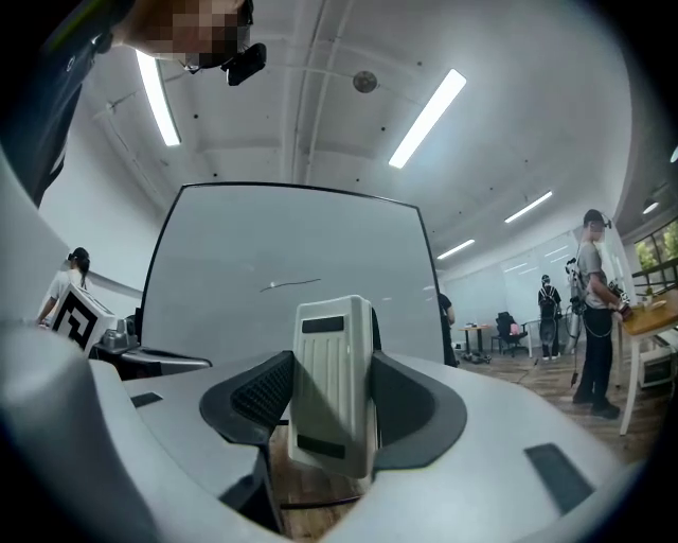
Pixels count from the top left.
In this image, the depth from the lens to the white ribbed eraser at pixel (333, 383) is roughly 0.09 m.
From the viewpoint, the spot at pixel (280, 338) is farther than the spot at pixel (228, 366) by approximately 0.38 m.
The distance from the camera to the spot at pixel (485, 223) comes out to 3.36 m.
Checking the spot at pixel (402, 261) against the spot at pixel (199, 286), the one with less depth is the spot at pixel (199, 286).
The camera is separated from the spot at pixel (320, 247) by 0.56 m.
